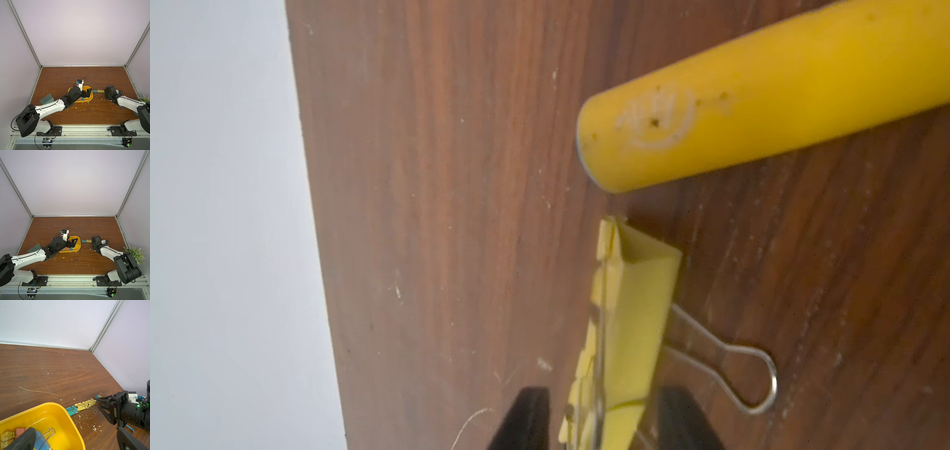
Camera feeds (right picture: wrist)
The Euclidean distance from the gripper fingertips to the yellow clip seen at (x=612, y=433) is 5 centimeters.
